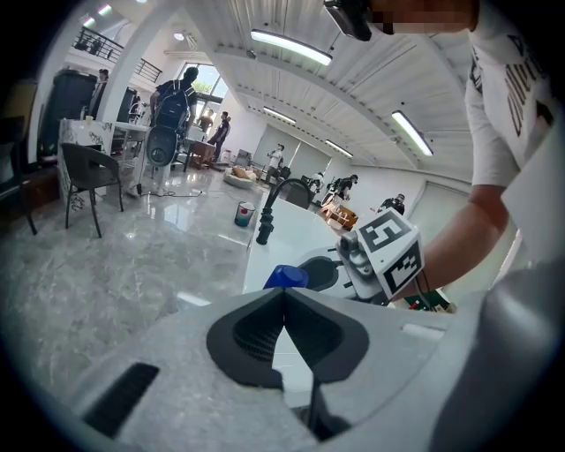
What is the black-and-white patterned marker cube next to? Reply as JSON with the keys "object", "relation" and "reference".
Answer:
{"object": "black-and-white patterned marker cube", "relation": "next to", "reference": "person's forearm"}
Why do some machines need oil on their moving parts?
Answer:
Oil reduces friction, so the parts move smoothly and wear out more slowly.
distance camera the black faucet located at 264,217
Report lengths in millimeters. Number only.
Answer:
615
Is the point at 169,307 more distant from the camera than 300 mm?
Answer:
yes
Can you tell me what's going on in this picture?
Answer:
A fisheye view from a gripper shows a white table in a bright, busy workshop-like room, with someone in a white top close by on the right and other people in the background.
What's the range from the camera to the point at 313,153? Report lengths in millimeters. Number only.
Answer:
4716
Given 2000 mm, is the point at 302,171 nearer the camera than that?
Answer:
no
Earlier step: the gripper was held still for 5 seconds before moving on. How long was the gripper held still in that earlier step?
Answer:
5 seconds
